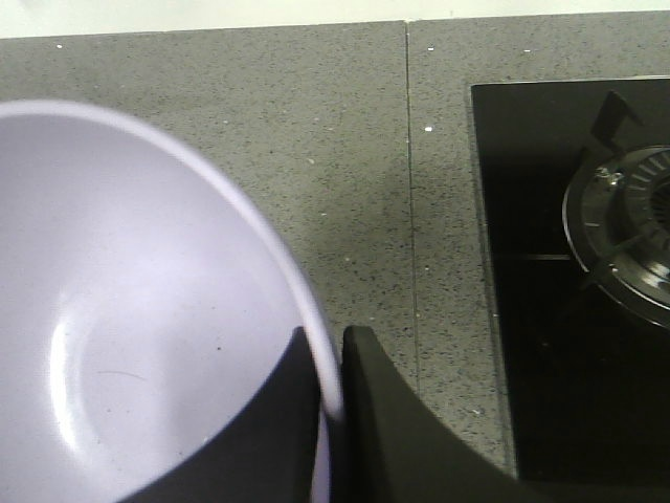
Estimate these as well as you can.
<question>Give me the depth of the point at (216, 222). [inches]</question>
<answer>5.8in</answer>
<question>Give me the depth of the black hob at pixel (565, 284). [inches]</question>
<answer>15.4in</answer>
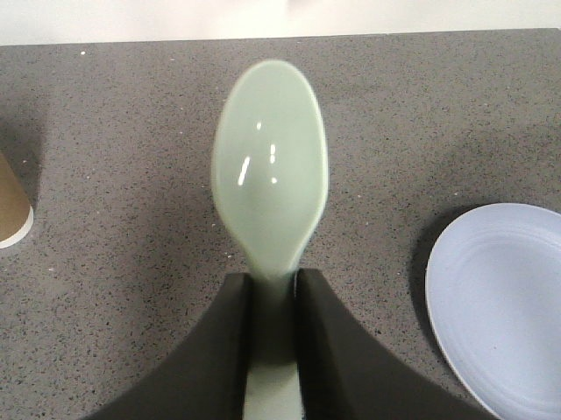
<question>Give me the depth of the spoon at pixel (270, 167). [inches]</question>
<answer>4.7in</answer>
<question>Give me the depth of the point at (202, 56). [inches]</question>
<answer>22.4in</answer>
